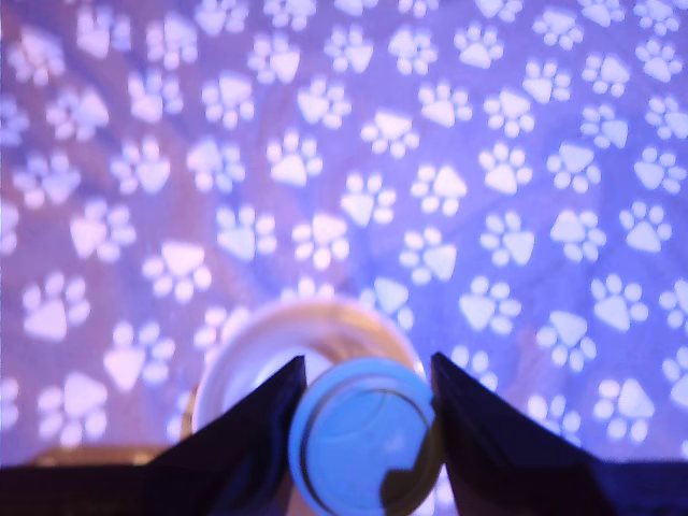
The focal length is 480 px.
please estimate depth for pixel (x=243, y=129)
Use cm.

28.4 cm

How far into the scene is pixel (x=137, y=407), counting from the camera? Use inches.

9.2 in

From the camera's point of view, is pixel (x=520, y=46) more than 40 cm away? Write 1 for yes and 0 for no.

0

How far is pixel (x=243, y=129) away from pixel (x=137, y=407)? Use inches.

6.3 in

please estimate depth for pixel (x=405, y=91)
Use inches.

12.0 in

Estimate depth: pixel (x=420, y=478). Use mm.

101 mm

